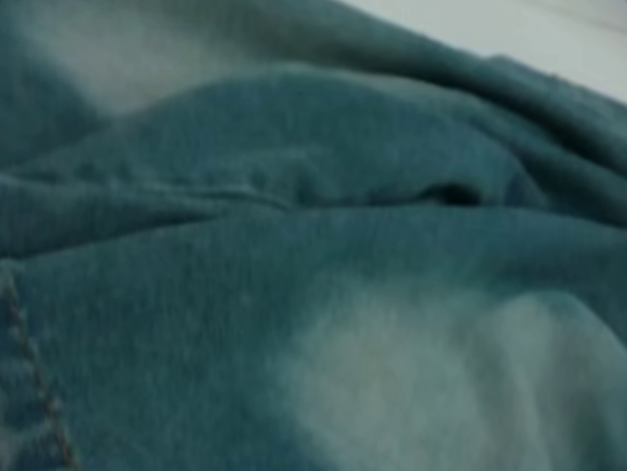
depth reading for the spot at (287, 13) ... 43.9 cm.
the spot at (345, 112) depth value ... 39.0 cm.
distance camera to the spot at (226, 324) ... 29.6 cm.
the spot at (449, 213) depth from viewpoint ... 38.6 cm.
